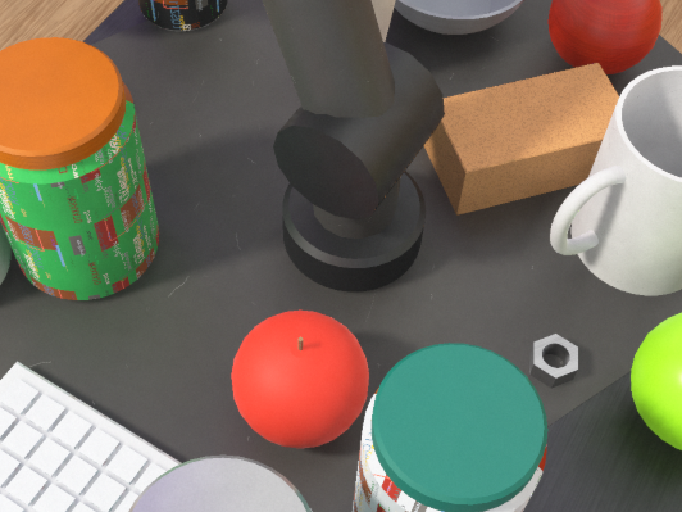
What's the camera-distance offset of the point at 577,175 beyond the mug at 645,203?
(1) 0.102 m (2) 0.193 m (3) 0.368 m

(1) 0.102 m

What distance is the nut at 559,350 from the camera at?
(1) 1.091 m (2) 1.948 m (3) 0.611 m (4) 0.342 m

(3) 0.611 m

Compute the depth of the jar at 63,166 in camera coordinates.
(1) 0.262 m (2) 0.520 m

(2) 0.520 m

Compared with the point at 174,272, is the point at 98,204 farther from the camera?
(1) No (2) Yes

(1) No

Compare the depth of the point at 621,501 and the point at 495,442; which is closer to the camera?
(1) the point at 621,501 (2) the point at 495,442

(2) the point at 495,442

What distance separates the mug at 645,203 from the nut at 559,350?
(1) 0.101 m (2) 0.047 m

(1) 0.101 m

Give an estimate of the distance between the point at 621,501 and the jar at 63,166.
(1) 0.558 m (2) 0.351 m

(2) 0.351 m

